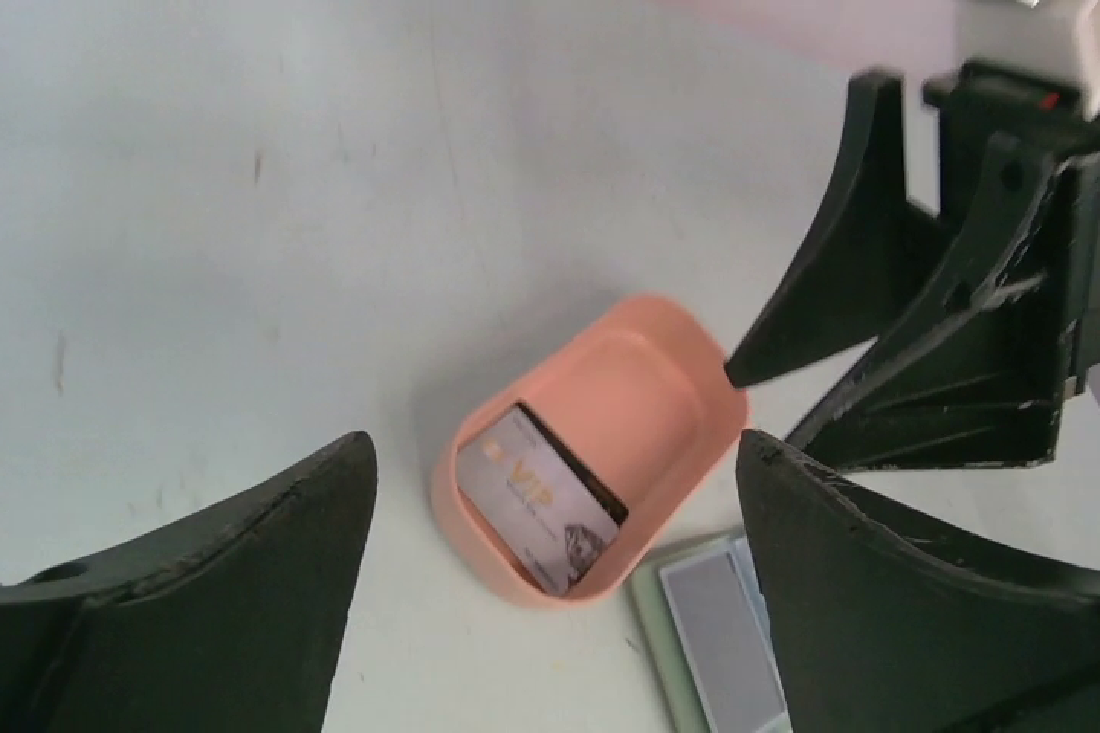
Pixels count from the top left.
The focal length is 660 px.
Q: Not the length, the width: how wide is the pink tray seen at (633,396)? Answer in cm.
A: around 10.7 centimetres
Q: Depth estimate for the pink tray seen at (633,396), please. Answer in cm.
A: around 38.9 centimetres
